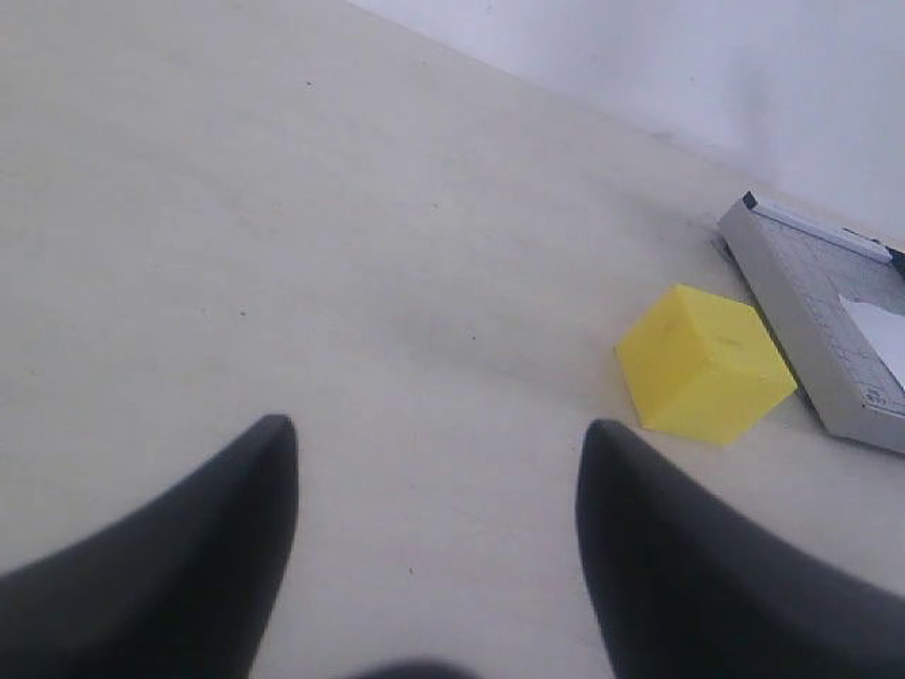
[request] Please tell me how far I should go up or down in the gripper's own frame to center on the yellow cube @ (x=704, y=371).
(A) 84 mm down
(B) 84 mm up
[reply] A
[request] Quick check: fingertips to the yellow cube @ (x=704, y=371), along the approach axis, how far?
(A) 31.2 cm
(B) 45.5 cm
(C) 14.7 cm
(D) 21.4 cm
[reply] D
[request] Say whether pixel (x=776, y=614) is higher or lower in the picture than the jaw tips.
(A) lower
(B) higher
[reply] A
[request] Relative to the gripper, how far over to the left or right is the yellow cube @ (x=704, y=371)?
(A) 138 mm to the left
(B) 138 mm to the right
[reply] B
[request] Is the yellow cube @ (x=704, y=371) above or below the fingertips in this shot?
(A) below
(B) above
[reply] B
